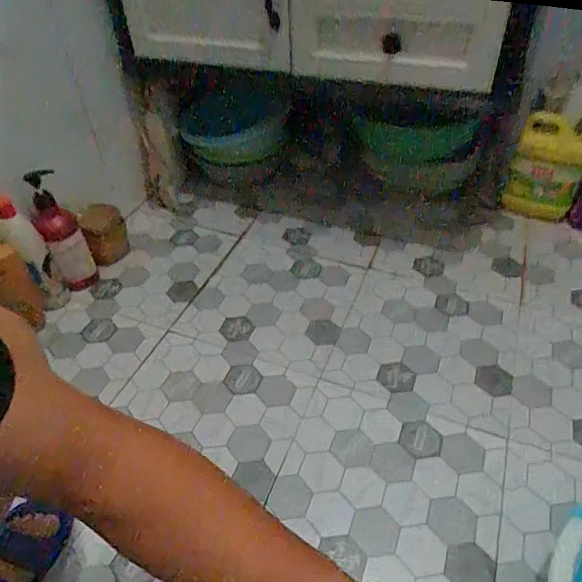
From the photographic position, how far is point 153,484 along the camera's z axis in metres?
0.330

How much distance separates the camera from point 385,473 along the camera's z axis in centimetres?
67.1

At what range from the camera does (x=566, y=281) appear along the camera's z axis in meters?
0.949

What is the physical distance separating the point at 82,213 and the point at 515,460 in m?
0.925

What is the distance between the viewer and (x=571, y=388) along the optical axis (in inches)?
30.19

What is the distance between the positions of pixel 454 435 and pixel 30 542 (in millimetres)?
593

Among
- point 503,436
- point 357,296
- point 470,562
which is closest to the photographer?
point 470,562

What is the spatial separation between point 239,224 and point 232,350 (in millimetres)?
339

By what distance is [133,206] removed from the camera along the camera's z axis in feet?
3.844

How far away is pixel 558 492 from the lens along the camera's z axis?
0.646 m

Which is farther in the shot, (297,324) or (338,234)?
(338,234)

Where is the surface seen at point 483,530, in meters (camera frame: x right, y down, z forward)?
(0.251, 0.313, 0.613)

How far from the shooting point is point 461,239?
1.061 metres

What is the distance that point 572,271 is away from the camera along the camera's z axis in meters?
0.968

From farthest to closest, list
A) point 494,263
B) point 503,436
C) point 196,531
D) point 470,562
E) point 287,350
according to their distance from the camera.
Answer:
point 494,263 → point 287,350 → point 503,436 → point 470,562 → point 196,531

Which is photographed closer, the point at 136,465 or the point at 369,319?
the point at 136,465

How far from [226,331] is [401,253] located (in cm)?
41.4

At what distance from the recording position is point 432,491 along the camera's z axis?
649mm

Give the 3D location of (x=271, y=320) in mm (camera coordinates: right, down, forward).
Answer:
(-37, 56, 889)

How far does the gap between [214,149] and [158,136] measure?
0.170 meters

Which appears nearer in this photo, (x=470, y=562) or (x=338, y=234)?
(x=470, y=562)

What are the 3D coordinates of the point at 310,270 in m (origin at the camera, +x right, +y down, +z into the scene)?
(0.045, -0.046, 1.056)

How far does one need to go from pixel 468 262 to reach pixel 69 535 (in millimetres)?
879
